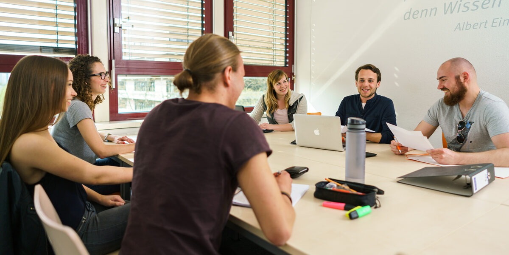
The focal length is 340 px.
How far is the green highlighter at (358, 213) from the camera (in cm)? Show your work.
Edge pixels: (346, 216), (370, 207)
True size across the view: about 8.7 cm
Size in pixels = sqrt((370 - 346)^2 + (216 - 207)^2) = 26 px
Depth = focal length * true size / size in pixels = 340 * 8.7 / 26 = 113.8 cm
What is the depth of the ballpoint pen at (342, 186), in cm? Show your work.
Edge pixels: (325, 179), (358, 192)
True size across the view: about 14.0 cm
Size in pixels = sqrt((358 - 325)^2 + (192 - 179)^2) = 35 px
Depth = focal length * true size / size in pixels = 340 * 14.0 / 35 = 136.0 cm
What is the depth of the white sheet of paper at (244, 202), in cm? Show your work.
Edge pixels: (233, 197), (304, 194)
True size across the view: about 27.2 cm
Size in pixels = sqrt((304 - 233)^2 + (197 - 194)^2) = 71 px
Depth = focal length * true size / size in pixels = 340 * 27.2 / 71 = 130.3 cm
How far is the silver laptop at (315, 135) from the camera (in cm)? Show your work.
Edge pixels: (294, 131), (341, 131)
True size across the view: about 31.9 cm
Size in pixels = 341 - 294 = 47 px
Depth = focal length * true size / size in pixels = 340 * 31.9 / 47 = 230.8 cm
